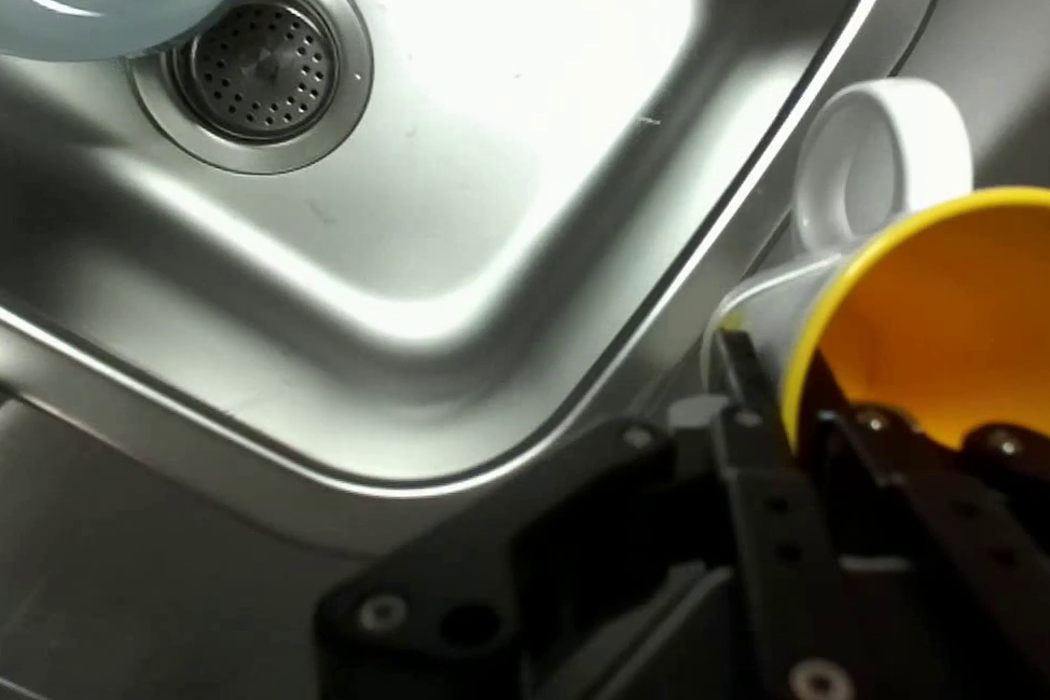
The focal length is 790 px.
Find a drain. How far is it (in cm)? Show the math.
Position in the image: (257, 94)
Edge pixels: (179, 146), (355, 10)
Apparent span = √((355 − 179)² + (146 − 10)²) = 222 px
Real span ≈ 11.3 cm
Depth = focal length × real span / apparent span = 790 × 11.3 / 222 = 40.2 cm
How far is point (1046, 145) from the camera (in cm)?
37.7
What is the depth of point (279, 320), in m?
0.40
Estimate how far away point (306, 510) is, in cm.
29.7
